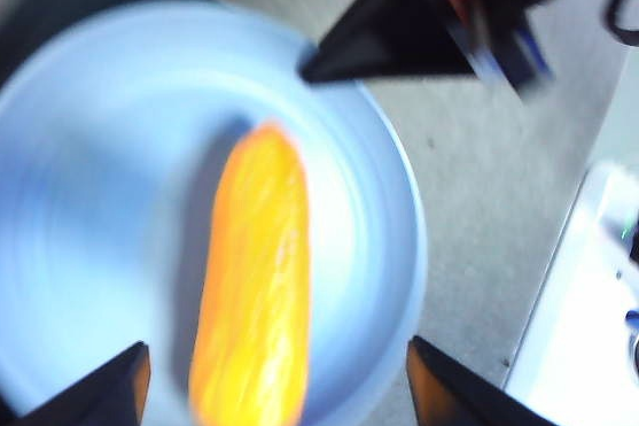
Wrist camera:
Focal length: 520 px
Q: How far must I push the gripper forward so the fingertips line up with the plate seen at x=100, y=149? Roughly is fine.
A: 14 centimetres
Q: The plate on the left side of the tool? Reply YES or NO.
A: YES
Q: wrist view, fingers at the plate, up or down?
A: Up
